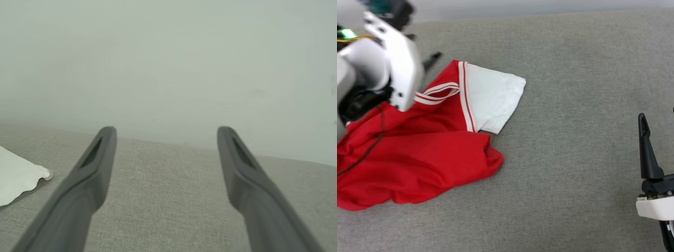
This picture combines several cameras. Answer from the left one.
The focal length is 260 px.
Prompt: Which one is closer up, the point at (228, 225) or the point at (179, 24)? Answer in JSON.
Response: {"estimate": "point at (228, 225)"}

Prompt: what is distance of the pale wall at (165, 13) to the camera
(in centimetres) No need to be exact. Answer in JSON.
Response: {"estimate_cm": 52}

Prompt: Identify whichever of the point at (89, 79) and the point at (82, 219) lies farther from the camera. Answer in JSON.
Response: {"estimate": "point at (89, 79)"}

